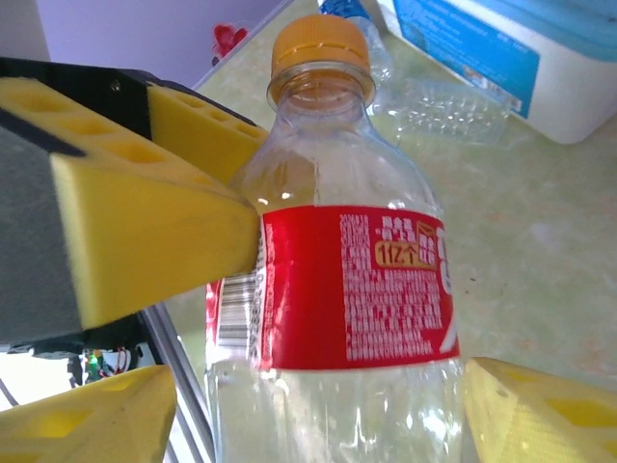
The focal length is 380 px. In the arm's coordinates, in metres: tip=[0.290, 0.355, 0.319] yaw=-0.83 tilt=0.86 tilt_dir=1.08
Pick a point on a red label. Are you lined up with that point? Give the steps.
Red label: at (354, 291)
Spot straight below the gripper: (318, 379)
Gap right in the picture: about 0.017 m
Gap up in the picture: about 0.016 m
Picture right, in the arm's axes = (cos(yaw), sin(yaw)) = (cos(-0.83), sin(-0.83)) = (0.675, -0.738)
Picture up, in the arm's axes = (-sin(yaw), cos(yaw)) = (0.738, 0.675)
Move = gap right * picture right + gap up * picture up = 0.017 * (0.675, -0.738) + 0.016 * (0.738, 0.675) = (0.023, -0.002) m
New position = tip + move = (0.290, 0.355) + (0.023, -0.002) = (0.313, 0.353) m
Length of the move = sqrt(0.023^2 + (-0.002)^2) = 0.023 m
Lined up (within 0.02 m)? 0.023 >= 0.02, so no
